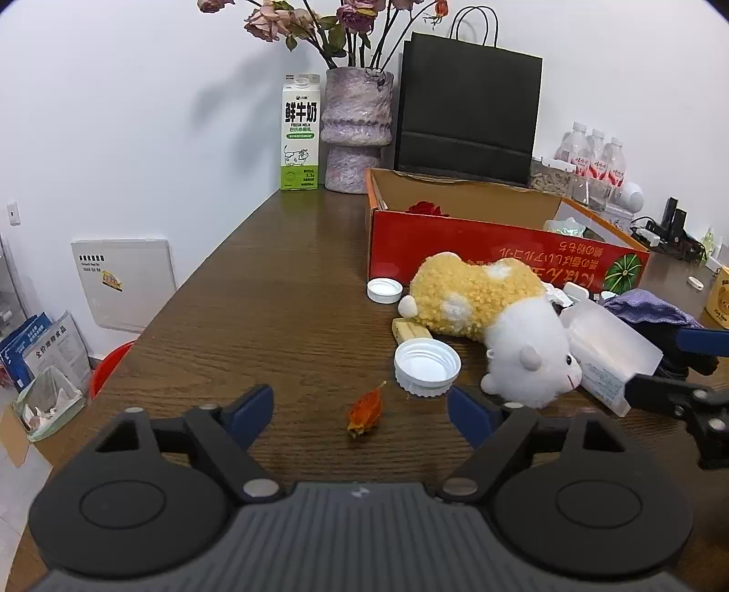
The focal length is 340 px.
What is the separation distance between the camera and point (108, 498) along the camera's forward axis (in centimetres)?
4.4

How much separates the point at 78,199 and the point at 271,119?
0.67 meters

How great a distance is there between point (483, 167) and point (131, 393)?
2.069 ft

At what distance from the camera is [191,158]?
0.69m

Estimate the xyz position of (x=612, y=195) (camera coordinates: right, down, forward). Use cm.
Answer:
(59.6, -26.1, 61.8)

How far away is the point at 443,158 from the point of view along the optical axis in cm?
57.3

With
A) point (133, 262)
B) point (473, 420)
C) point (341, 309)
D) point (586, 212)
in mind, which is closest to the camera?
point (473, 420)

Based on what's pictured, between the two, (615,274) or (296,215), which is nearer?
(615,274)

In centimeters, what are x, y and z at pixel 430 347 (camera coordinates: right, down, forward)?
(4.4, 2.7, 21.3)

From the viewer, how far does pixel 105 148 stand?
2.147ft

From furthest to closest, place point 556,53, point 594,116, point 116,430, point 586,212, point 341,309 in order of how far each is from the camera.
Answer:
point 594,116 → point 556,53 → point 586,212 → point 341,309 → point 116,430

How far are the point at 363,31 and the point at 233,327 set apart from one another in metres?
0.49

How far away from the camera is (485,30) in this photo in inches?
20.04

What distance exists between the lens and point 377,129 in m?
0.55

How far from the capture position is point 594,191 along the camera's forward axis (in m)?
0.58

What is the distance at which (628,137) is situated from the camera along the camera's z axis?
582 millimetres

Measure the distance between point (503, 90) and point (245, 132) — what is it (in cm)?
54.2

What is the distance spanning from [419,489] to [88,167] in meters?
1.09

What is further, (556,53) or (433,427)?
(556,53)

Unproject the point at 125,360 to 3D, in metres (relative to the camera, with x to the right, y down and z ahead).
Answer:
(-0.171, 0.040, 0.202)

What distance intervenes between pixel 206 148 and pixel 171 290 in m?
0.42

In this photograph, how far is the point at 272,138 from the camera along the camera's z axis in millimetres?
666
